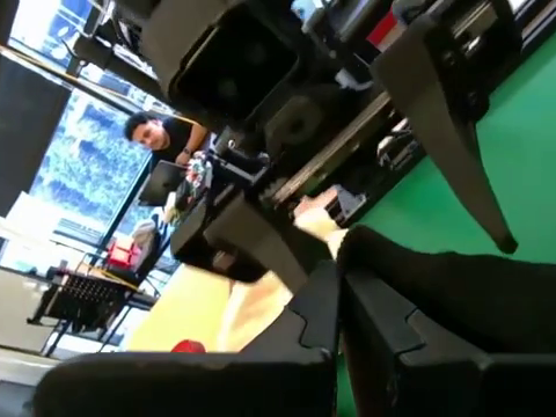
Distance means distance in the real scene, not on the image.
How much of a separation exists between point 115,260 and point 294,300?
286.4 cm

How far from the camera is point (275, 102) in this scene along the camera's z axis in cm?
17.6

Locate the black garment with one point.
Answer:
[375, 250]

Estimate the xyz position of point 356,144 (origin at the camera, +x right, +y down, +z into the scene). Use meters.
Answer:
(0.036, -0.030, 0.172)

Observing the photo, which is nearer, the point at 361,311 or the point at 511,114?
the point at 361,311

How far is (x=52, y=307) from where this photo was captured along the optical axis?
8.263 feet

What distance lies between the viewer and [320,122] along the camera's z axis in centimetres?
17.1

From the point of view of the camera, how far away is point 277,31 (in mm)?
154

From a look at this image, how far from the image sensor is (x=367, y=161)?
0.608 ft

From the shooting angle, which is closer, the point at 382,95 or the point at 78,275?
the point at 382,95

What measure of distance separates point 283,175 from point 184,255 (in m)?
0.064

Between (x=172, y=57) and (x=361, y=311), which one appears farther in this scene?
(x=172, y=57)

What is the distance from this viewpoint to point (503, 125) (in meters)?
0.444

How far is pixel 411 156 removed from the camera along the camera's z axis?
1.805 ft

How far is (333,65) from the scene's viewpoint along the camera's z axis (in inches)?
6.76

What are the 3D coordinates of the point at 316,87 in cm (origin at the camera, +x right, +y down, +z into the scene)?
(1.8, -5.5, 17.1)

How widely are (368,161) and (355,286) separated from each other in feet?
0.368

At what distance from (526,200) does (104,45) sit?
99.0 centimetres
